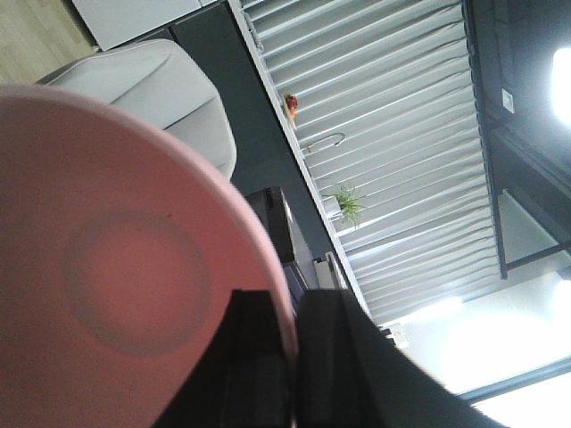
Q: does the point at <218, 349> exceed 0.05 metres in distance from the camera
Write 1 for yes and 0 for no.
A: 1
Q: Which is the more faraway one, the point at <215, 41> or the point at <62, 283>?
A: It's the point at <215, 41>.
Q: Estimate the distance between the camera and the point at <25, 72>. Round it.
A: I'd say 2.1 metres.
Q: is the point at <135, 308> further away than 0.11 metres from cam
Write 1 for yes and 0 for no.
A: 1
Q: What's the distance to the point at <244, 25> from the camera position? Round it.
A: It's 3.0 metres away.
